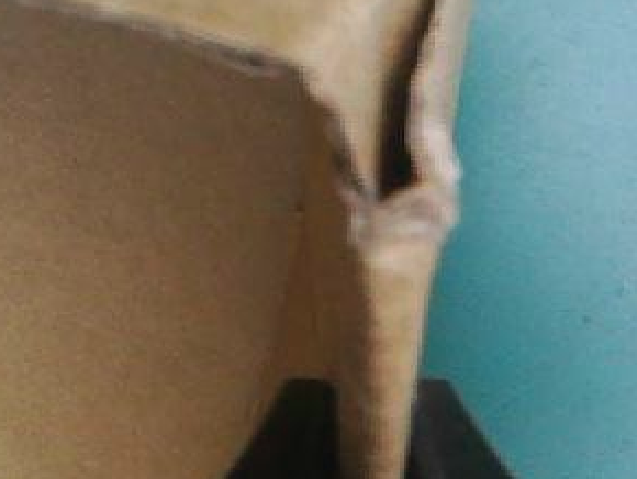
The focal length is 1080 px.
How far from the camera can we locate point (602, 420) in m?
0.239

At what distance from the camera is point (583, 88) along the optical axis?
239 mm

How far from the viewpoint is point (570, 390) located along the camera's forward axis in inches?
9.44

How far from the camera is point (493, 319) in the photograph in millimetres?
242

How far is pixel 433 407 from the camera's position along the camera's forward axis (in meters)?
0.111

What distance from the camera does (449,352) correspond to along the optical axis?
24.3 cm

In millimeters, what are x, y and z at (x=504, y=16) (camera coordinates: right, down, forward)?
(42, -50, 242)

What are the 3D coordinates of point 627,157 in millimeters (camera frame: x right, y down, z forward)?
(68, -18, 238)

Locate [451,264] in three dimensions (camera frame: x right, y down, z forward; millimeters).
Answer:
(30, 6, 243)

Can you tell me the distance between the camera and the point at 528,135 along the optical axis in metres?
0.241

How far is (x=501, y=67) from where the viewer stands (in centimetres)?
24.2

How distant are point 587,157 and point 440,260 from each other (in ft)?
0.131

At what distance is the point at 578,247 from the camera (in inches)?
9.43
